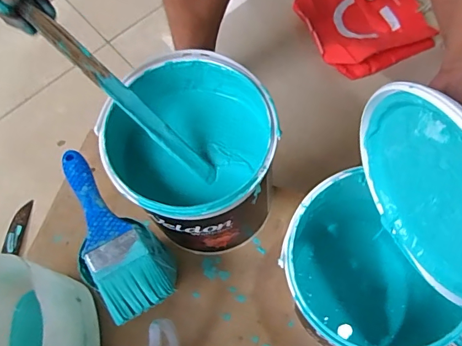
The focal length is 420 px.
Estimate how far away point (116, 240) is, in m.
0.448
